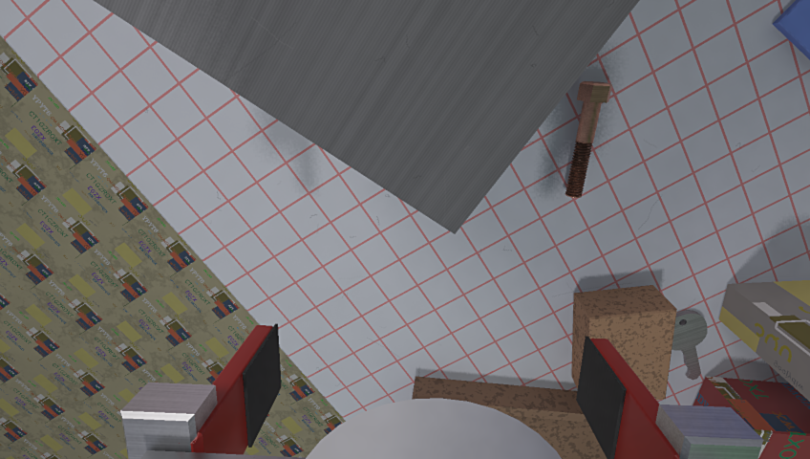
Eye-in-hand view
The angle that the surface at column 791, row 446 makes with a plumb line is 90°.
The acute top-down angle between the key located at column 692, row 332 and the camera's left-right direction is 67°.
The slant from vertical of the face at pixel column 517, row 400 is 0°.
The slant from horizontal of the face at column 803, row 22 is 8°.
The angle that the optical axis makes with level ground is 67°.
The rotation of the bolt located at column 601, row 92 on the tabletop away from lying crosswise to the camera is 87°.
